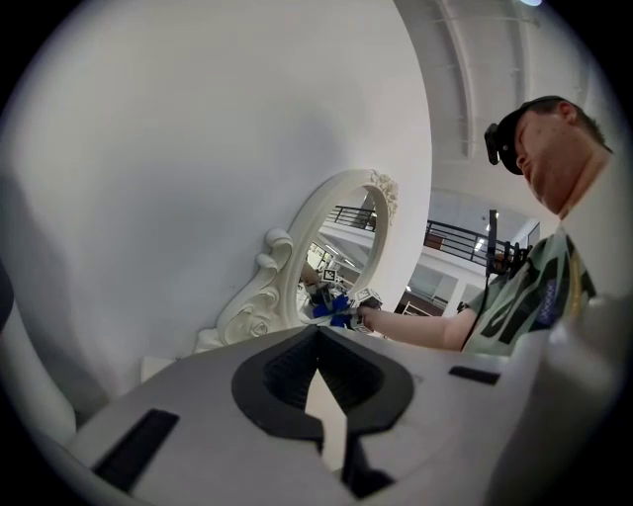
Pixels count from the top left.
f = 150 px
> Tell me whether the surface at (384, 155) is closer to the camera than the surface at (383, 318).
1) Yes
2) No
2
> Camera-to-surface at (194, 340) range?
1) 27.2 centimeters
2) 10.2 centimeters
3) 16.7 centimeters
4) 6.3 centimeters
1
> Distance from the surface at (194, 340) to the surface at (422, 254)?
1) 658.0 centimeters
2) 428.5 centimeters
2
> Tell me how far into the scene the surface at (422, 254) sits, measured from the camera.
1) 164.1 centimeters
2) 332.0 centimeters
2
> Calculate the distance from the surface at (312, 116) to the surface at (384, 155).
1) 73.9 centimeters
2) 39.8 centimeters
2
